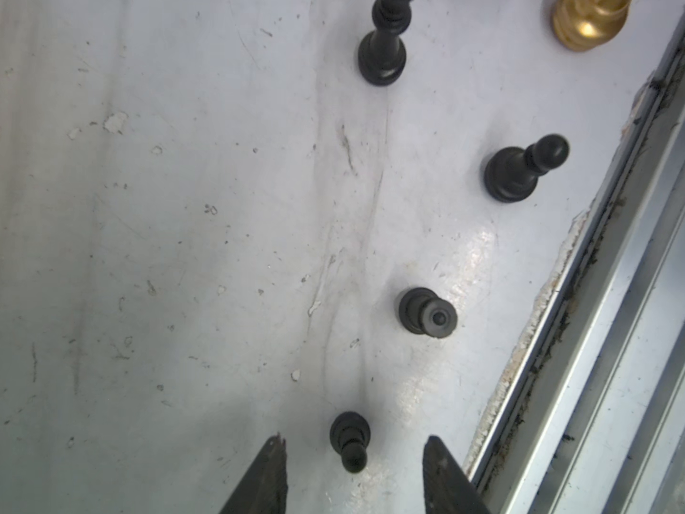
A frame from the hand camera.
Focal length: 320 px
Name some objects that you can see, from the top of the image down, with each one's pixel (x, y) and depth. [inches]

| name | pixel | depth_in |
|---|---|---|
| black chess piece | [512, 174] | 4.8 |
| black chess piece | [421, 311] | 4.3 |
| black chess piece | [350, 433] | 4.6 |

